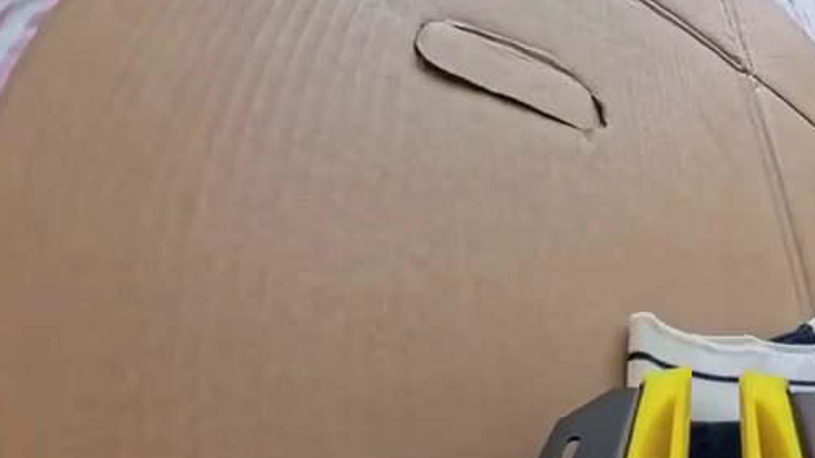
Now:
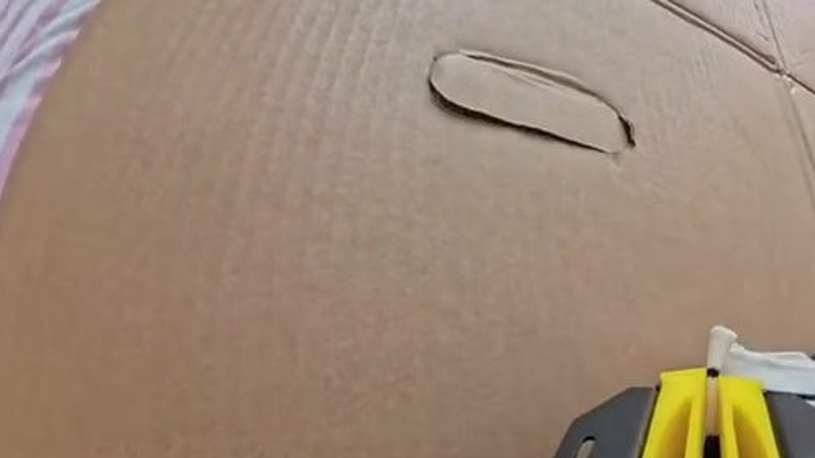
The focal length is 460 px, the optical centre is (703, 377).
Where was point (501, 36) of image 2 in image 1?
[485, 11]
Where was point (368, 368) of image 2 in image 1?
[336, 309]
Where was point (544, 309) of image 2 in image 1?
[512, 268]
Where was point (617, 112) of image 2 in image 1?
[590, 93]
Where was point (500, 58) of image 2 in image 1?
[483, 30]
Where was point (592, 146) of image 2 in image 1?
[565, 122]
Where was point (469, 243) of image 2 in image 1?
[443, 199]
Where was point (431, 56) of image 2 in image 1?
[418, 22]
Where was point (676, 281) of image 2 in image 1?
[640, 255]
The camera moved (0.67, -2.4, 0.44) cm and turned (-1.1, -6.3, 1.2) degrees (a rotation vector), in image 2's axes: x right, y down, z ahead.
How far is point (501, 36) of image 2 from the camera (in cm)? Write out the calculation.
Match in image 1: (485, 11)
Lens distortion: too large to triangulate
Depth by eye ≈ 23.7 cm
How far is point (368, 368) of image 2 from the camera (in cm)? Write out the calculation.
Match in image 1: (336, 309)
Lens distortion: too large to triangulate
Depth by eye ≈ 16.4 cm
